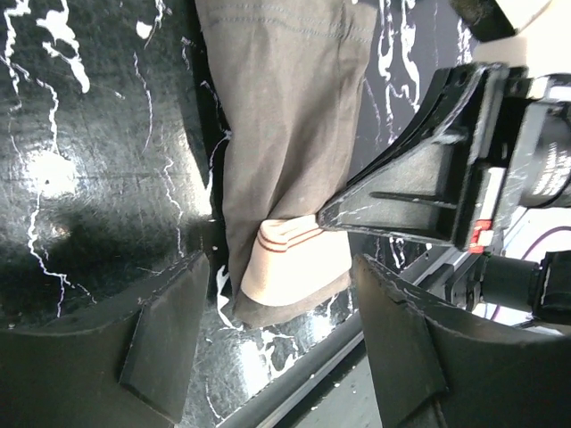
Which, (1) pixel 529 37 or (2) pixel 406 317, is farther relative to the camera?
(1) pixel 529 37

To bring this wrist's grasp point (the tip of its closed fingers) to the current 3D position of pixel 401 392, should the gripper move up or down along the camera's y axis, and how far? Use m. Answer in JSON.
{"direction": "down", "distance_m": 0.028}

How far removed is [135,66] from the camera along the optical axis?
5.51 inches

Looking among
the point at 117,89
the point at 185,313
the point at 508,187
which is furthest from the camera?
the point at 508,187

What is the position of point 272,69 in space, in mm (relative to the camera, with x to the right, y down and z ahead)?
(-6, -67, 157)

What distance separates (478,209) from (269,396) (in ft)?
0.547

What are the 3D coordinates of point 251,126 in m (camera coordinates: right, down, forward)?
(-0.016, -0.042, 0.161)

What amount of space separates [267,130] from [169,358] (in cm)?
10.8

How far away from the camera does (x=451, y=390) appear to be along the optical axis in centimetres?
6.6

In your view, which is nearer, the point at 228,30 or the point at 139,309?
the point at 139,309

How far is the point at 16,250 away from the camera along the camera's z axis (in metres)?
0.118

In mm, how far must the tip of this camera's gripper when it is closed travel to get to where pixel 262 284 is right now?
26

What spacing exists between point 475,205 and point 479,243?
2.3 cm

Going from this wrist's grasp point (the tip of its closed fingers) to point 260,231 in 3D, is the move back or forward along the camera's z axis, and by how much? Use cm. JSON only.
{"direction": "forward", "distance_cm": 2.1}

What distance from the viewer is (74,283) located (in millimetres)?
132

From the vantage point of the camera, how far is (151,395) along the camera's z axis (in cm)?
8.6

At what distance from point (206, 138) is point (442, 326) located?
0.131 metres

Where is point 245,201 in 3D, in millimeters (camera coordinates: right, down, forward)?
(-20, -8, 170)

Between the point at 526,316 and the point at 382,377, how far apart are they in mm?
415

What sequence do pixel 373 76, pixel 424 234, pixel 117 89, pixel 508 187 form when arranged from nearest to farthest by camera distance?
1. pixel 117 89
2. pixel 508 187
3. pixel 424 234
4. pixel 373 76

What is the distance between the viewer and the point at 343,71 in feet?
0.615

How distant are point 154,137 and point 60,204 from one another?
45 mm

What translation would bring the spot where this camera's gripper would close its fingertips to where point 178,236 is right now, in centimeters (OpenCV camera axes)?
(-4.8, -1.0, 1.1)

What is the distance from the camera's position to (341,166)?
19.6 cm

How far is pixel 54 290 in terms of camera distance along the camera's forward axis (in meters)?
0.127

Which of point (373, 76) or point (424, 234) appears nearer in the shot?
point (424, 234)

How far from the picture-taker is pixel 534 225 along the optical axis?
623 millimetres
